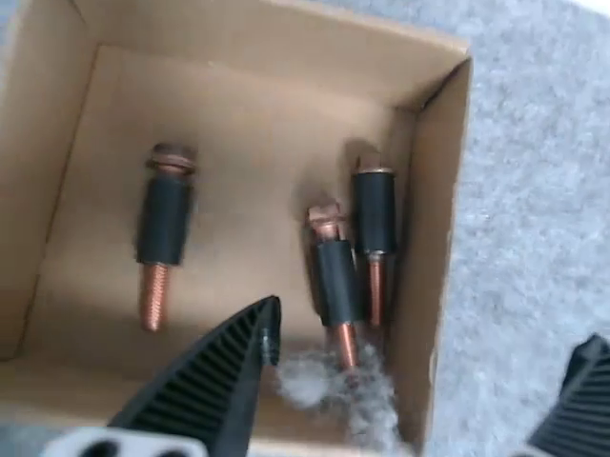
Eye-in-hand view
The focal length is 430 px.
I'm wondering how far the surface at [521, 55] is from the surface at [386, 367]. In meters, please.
It comes to 0.173 m.
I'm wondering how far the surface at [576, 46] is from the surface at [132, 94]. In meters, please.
It comes to 0.227 m.
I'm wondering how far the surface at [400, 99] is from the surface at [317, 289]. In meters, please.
It comes to 0.094 m.
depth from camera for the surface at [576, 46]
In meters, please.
Maybe 0.229 m.
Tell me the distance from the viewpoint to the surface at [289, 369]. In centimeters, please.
The depth is 18.4 cm.
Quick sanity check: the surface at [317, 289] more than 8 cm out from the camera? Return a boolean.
True
